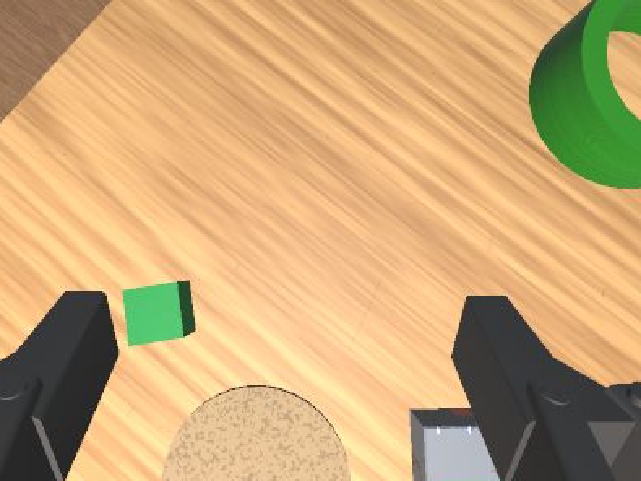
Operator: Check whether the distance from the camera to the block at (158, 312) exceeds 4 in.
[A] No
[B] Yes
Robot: [B]
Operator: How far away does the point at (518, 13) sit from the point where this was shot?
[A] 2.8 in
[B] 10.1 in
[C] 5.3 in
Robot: [B]
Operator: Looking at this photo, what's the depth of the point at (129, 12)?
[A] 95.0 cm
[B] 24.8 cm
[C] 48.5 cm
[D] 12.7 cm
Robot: [B]
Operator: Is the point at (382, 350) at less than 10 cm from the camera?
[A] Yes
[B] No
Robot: [B]
